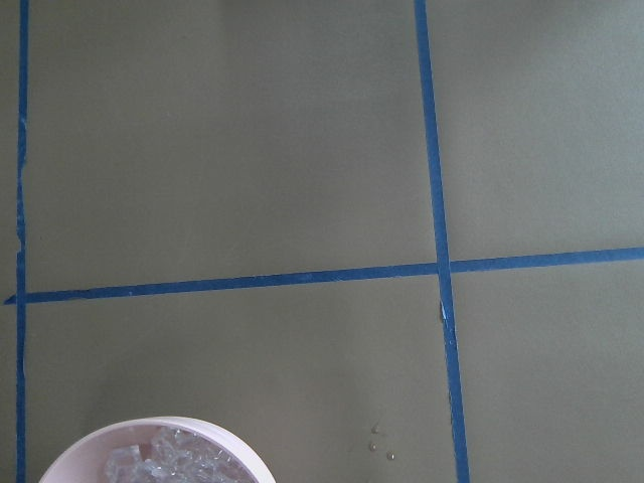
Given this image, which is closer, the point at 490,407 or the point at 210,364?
the point at 490,407

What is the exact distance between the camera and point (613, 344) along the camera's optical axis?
0.39m

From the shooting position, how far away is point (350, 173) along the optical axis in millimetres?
426

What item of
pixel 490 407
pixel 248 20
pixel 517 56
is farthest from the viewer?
pixel 248 20

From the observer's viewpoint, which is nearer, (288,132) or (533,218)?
(533,218)

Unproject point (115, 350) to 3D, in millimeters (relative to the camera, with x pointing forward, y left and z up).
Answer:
(437, 195, -104)

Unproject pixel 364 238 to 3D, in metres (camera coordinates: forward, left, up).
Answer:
(0.419, -0.037, 0.001)

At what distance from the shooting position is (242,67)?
449 millimetres

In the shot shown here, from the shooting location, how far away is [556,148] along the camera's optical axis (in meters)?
0.41

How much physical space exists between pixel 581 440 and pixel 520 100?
11.55 inches

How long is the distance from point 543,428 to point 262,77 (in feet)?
1.31

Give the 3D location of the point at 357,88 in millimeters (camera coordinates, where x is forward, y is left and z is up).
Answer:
(433, -32, 141)

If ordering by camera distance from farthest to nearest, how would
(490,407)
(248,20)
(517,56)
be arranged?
(248,20)
(517,56)
(490,407)

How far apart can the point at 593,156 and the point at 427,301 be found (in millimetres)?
190

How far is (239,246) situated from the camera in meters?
0.43

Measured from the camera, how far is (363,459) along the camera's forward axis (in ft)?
1.31

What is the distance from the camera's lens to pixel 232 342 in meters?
0.42

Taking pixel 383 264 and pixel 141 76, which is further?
pixel 141 76

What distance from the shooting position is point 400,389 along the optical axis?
0.40m

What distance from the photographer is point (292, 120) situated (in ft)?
1.44

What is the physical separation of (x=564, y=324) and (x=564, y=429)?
3.37 inches

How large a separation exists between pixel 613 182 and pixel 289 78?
0.30 m

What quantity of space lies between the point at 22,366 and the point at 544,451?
0.48m
